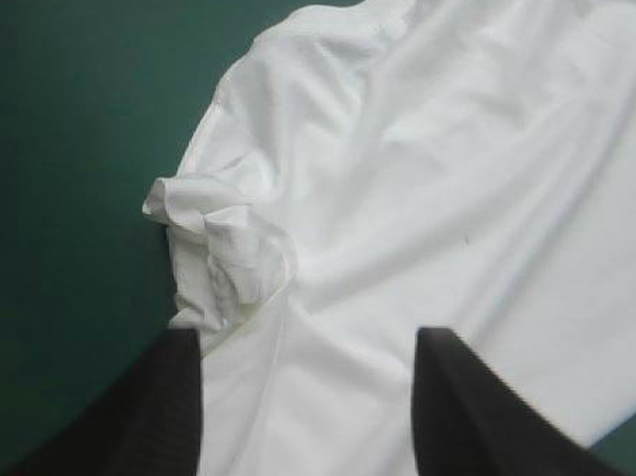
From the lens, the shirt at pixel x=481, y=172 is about 17.1 inches away.
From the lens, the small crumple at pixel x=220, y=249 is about 13.8 inches away.
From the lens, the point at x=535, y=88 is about 17.9 inches away.
